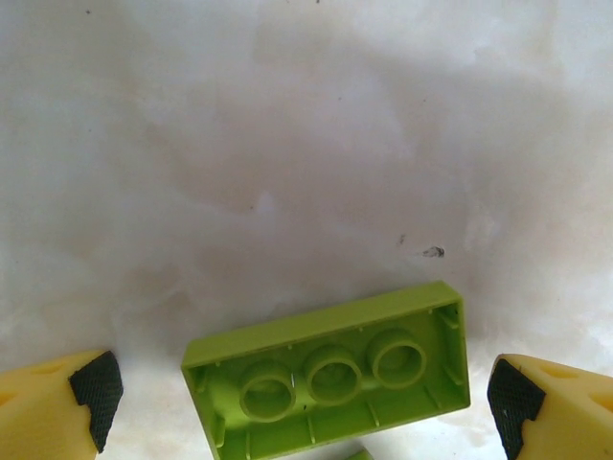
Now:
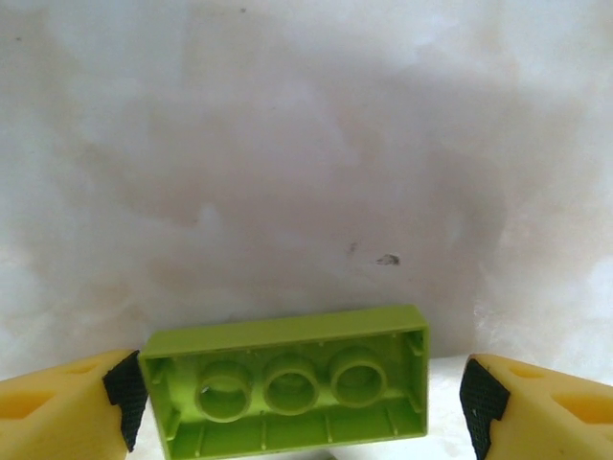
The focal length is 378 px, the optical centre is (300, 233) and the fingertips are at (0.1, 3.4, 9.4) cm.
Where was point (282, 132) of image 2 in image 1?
[345, 122]
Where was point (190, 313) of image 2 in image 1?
[238, 303]
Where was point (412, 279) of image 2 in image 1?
[454, 272]
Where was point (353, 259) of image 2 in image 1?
[402, 250]
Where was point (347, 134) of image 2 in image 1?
[405, 127]
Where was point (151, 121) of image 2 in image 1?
[217, 104]
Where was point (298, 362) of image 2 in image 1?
[338, 351]
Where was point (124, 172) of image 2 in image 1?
[184, 156]
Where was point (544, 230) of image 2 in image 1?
[575, 228]
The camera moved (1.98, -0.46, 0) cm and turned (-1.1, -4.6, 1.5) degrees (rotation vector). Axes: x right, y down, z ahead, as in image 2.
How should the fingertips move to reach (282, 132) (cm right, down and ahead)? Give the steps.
In image 1: (345, 122)
Lens distortion: small
Without the rotation = (345, 122) rotated by (1.1, 4.6, -1.5) degrees = (373, 111)
Disparity in x = 373 - 282 = 91 px
Pixels from centre = 373 - 300 = 73 px
Depth = (focal length × move right - pixels from centre × move ahead) / disparity = (378 × 1.98 - 73 × 0) / 91 = (748.44 - 0) / 91 = 748.44 / 91 = 8.2 cm
Right of the camera = (x - centre x) × depth / focal length = (282 - 300) × 8.2 / 378 = -0.4 cm
Down from the camera = (y - centre y) × depth / focal length = (132 - 233) × 8.2 / 378 = -2.2 cm
From the fingertips = (right, down, depth) - fingertips = (-0.4, -2.2, 8.2) - (0.1, 3.4, 9.4) = (-0.5, -5.6, -1.2) cm
Would the fingertips close on that exact spot? no
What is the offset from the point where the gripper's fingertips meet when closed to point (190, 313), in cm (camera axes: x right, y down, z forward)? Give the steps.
In image 1: (238, 303)
Lens distortion: small
Without the rotation = (238, 303) rotated by (1.1, 4.6, -1.5) degrees = (271, 296)
Disparity in x = 271 - 190 = 81 px
Pixels from centre = 271 - 300 = -29 px
Depth = (focal length × move right - pixels from centre × move ahead) / disparity = (378 × 1.98 - (-29) × 0) / 81 = (748.44 - 0) / 81 = 748.44 / 81 = 9.2 cm
Right of the camera = (x - centre x) × depth / focal length = (190 - 300) × 9.2 / 378 = -2.7 cm
Down from the camera = (y - centre y) × depth / focal length = (313 - 233) × 9.2 / 378 = 1.9 cm
From the fingertips = (right, down, depth) - fingertips = (-2.7, 1.9, 9.2) - (0.1, 3.4, 9.4) = (-2.8, -1.5, -0.2) cm
Would the fingertips close on that exact spot? maybe
